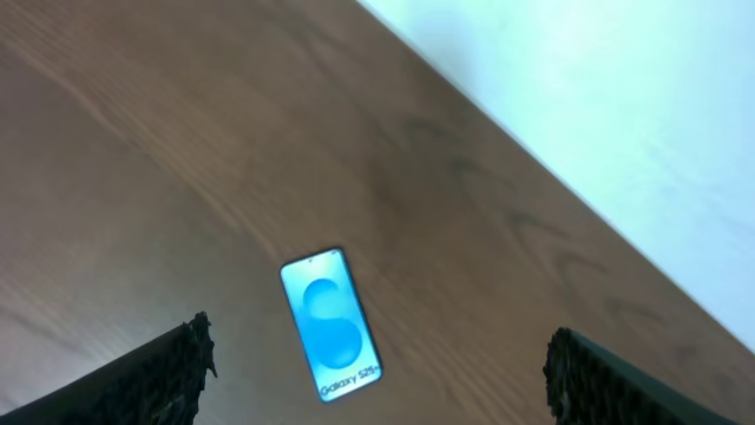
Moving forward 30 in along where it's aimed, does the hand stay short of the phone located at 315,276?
No
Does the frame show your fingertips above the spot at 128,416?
Yes
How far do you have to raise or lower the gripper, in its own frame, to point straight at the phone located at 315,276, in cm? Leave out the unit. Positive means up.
-18.8
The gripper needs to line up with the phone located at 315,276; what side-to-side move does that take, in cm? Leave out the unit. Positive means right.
-7.5
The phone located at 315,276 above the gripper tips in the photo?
Yes
